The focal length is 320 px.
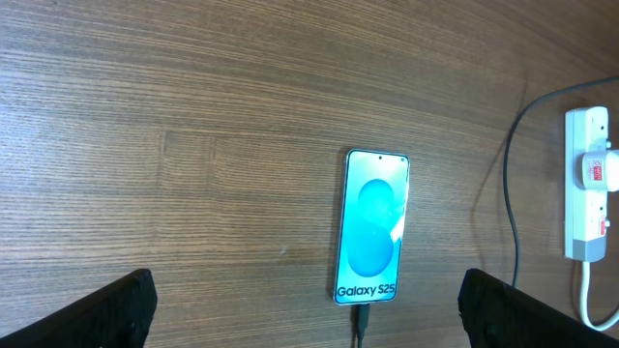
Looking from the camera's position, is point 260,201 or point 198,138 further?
point 260,201

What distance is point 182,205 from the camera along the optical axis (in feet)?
0.803

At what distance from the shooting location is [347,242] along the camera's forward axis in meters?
0.293

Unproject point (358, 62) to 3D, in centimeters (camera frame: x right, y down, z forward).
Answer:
(4.6, -10.7, 29.8)

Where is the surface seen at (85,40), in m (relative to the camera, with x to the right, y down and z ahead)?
(-0.157, -0.094, 0.216)

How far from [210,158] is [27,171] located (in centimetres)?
11.8

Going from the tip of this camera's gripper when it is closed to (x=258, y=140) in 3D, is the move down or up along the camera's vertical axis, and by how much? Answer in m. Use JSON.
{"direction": "up", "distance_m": 0.063}

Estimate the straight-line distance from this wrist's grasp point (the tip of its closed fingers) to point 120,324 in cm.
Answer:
5.0

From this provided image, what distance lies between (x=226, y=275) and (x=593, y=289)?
0.541 metres

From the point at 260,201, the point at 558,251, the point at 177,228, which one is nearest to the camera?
the point at 177,228

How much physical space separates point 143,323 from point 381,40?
0.303 metres

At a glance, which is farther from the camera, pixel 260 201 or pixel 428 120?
pixel 428 120

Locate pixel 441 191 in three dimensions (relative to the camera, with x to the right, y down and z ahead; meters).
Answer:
(0.144, 0.018, 0.343)

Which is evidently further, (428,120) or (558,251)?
(558,251)

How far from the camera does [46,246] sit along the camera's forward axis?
0.213 metres

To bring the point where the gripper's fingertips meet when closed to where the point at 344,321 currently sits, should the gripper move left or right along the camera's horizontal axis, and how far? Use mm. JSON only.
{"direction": "right", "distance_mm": 35}

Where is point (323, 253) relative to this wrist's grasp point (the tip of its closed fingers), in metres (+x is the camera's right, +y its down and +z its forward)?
(0.013, 0.039, 0.197)

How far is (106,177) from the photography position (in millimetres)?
225

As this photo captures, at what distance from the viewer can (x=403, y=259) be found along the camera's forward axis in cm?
32.8

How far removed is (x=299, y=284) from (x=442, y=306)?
18.0cm

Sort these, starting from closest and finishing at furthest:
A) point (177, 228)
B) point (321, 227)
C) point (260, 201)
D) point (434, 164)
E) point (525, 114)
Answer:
point (177, 228)
point (260, 201)
point (321, 227)
point (434, 164)
point (525, 114)

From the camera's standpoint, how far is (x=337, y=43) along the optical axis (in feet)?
0.946

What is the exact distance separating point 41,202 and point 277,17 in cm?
22.4

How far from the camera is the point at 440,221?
1.129 ft

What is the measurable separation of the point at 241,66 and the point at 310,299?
215 millimetres

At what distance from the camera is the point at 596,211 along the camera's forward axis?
41.4cm

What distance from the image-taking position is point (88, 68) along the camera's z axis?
0.714 ft
